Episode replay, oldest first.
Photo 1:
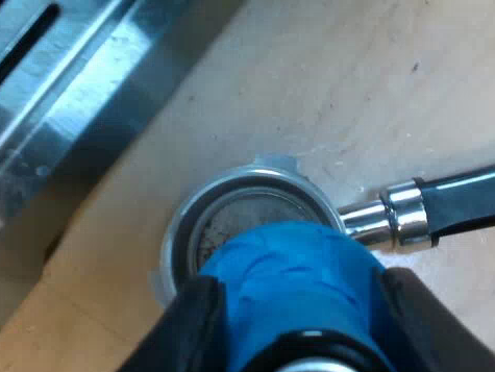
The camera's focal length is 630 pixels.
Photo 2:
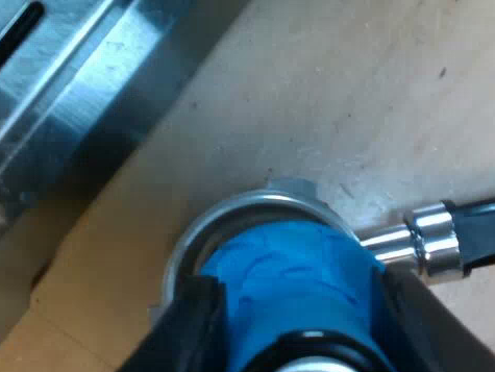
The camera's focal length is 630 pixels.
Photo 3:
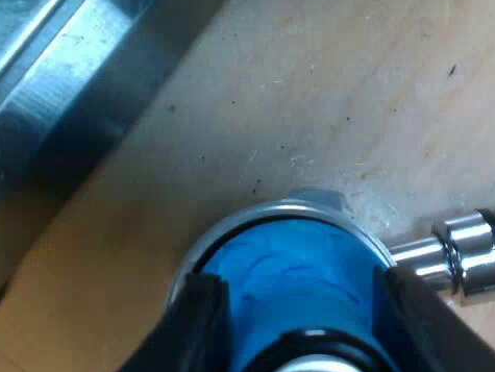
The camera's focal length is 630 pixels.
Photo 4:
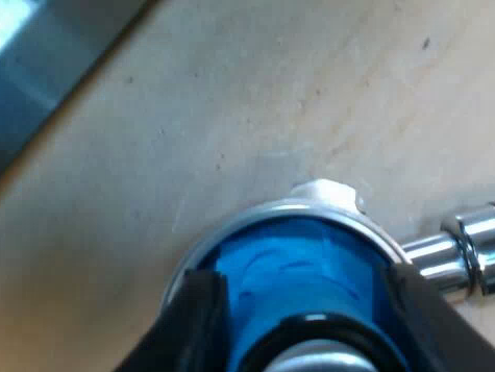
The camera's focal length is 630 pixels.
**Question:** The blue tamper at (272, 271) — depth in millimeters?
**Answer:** 129

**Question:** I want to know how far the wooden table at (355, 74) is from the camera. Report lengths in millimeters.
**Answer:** 175

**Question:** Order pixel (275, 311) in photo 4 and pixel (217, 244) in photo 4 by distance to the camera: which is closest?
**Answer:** pixel (275, 311) in photo 4

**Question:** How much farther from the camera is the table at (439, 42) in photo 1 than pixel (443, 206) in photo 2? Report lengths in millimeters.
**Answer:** 49

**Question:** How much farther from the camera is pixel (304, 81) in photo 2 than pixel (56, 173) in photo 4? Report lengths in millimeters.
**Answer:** 54

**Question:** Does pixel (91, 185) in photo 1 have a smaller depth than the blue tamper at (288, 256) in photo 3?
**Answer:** nope

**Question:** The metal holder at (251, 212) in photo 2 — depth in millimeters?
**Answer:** 174

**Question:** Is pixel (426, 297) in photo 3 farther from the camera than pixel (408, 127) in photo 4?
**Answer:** nope

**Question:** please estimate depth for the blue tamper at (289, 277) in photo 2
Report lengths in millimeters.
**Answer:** 128

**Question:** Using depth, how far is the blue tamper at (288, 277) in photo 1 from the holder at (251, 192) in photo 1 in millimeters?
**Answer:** 87

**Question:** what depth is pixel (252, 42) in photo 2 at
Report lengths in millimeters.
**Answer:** 221

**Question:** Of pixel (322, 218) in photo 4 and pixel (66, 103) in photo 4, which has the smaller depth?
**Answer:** pixel (322, 218) in photo 4

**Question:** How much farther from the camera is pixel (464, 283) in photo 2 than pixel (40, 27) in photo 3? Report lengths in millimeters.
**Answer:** 76

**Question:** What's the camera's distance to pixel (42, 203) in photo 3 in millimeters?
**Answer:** 157

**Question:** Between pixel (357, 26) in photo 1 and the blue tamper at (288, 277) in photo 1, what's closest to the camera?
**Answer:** blue tamper at (288, 277) in photo 1

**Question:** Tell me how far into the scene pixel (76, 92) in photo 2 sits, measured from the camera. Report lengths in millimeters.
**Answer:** 165

